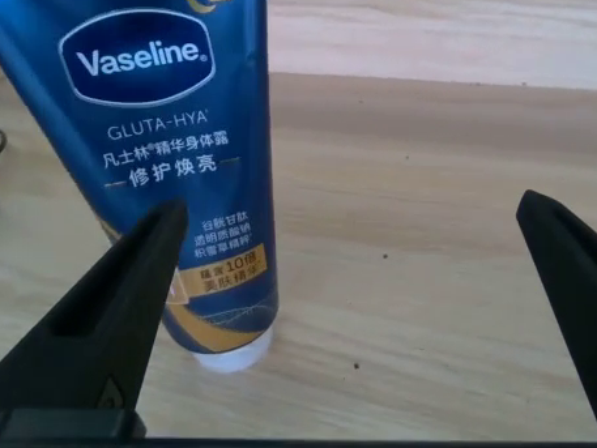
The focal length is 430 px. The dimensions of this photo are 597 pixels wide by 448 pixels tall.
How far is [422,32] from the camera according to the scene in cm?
46.4

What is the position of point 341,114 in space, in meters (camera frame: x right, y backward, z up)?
(0.048, -0.468, 0.120)

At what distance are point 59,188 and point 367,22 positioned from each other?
1.189 feet

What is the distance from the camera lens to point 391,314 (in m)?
0.26

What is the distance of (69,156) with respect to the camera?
157 mm

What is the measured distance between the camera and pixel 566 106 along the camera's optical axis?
43.0cm

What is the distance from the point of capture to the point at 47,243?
35.0cm

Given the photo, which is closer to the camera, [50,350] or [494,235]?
[50,350]

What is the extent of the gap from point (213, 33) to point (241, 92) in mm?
21

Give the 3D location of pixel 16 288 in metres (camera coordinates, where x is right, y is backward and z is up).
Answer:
(-0.199, -0.315, -0.046)

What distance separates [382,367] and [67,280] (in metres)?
0.23

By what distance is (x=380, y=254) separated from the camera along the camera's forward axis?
0.30 m

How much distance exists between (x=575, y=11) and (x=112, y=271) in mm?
497

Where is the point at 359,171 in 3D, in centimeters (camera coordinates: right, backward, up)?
(5.6, -38.5, 4.7)

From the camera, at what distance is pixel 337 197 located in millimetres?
356

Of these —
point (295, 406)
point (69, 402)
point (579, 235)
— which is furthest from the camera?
point (295, 406)

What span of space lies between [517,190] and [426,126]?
0.13 meters

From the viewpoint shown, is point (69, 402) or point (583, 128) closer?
point (69, 402)

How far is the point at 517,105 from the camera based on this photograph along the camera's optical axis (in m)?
0.44

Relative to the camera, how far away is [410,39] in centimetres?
47.3

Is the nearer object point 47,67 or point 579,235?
point 579,235

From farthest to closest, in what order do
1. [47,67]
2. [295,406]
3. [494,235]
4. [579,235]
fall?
[494,235]
[295,406]
[47,67]
[579,235]

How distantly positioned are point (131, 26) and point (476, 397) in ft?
0.74
